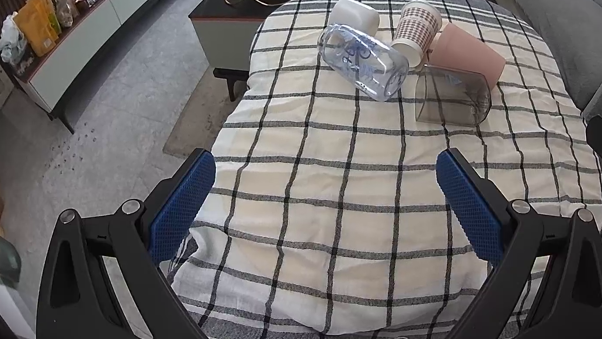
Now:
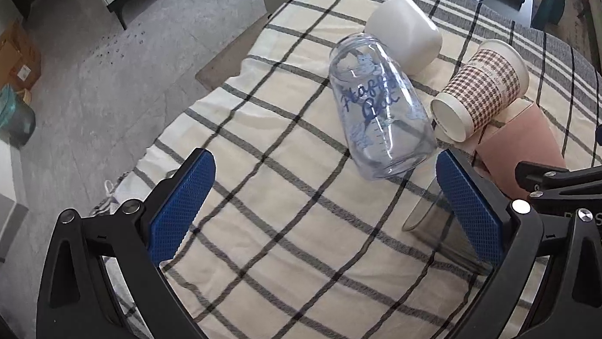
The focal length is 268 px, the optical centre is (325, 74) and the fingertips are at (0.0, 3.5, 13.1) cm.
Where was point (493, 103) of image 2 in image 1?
[426, 35]
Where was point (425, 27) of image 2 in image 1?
[366, 10]
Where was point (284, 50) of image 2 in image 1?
[277, 60]
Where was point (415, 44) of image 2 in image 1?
[364, 23]
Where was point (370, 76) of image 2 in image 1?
[353, 41]
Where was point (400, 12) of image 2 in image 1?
[347, 8]
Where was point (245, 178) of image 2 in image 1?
[301, 142]
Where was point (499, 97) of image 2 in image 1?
[430, 33]
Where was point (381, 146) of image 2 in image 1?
[375, 84]
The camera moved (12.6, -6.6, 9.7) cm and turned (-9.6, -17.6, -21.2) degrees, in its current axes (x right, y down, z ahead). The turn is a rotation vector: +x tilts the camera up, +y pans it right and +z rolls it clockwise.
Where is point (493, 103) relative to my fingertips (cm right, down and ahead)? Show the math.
Match in image 1: (426, 35)
Lens distortion: too large to triangulate
Depth by eye: about 21.0 cm
Right of the camera: about 15.4 cm
Down from the camera: about 2.6 cm
Offset = (right, down, depth) - fingertips = (15.4, 2.6, 21.0) - (0.0, 3.5, 13.1) = (15.4, -0.9, 7.9) cm
Would closing now pinch that exact spot? no
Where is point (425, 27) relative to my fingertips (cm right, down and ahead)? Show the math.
Match in image 1: (366, 10)
Lens distortion: small
Without the rotation = (366, 10) rotated by (9.6, 17.6, 21.2) degrees = (495, -10)
Shift in x = 495 - 425 = 70 px
Pixels from centre = 495 - 325 = 170 px
Depth = (focal length * move right - pixels from centre * move ahead) / shift = (268 * 12.6 - 170 * 9.7) / 70 = (3376.8 - 1649) / 70 = 1727.8 / 70 = 24.7 cm
Right of the camera: about 9.7 cm
Down from the camera: about -4.7 cm
Offset = (right, down, depth) - fingertips = (9.7, -4.7, 24.7) - (0.0, 3.5, 13.1) = (9.7, -8.2, 11.6) cm
Would closing now pinch that exact spot? no
